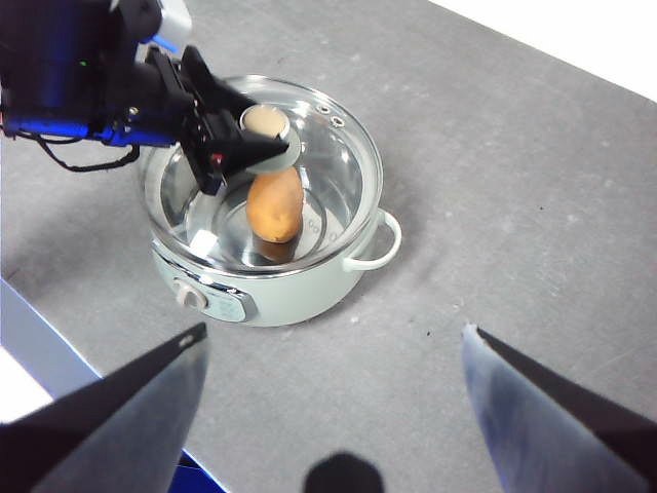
**What is the depth value of the lid at 309,154? It may not be in the frame, in which case answer 'unknown'.**
527 millimeters

**Depth estimate for pixel 622,174, please.**
648 millimeters

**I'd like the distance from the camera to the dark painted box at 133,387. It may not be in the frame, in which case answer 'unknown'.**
unknown

**How far do you reckon pixel 276,445 is from the potato at 275,205? It may not be in the frame, in which case answer 'unknown'.**
248 millimeters

